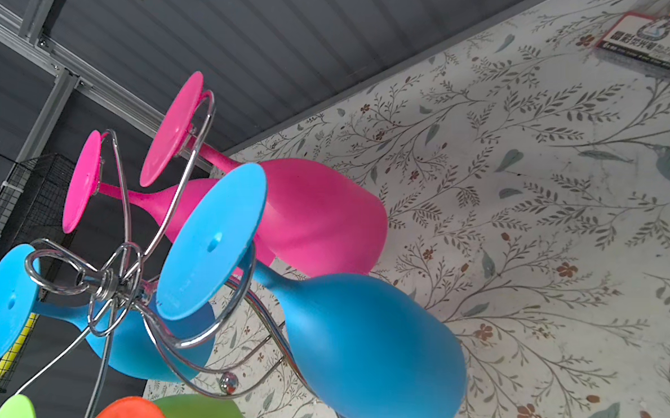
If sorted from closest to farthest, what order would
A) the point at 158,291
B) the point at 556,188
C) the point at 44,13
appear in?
the point at 158,291 → the point at 556,188 → the point at 44,13

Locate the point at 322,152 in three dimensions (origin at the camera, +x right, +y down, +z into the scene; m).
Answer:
(-0.028, -0.094, 0.694)

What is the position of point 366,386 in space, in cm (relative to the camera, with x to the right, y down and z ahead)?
(1.5, 8.5, 19.2)

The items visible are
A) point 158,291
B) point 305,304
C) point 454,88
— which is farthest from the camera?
point 454,88

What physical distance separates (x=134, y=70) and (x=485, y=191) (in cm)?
73.9

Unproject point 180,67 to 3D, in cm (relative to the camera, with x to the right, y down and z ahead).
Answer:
(-32.3, -27.4, 76.4)

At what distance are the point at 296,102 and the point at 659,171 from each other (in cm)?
60.8

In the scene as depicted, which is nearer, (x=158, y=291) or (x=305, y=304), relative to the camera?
(x=158, y=291)

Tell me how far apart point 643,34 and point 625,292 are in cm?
23.5

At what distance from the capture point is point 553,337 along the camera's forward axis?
0.36 m

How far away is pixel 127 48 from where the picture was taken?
736 mm

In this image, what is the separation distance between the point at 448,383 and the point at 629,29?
15.48 inches

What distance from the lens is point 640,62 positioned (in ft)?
1.32

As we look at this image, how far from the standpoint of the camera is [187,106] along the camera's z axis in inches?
8.79

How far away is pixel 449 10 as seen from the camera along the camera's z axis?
598 millimetres

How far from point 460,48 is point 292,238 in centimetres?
44.1

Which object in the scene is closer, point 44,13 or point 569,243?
point 569,243

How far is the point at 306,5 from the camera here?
61.2 cm

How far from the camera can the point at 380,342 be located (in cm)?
19.4

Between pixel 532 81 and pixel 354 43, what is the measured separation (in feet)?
0.97

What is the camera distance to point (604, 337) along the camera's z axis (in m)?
0.34

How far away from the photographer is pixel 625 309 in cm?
33.7
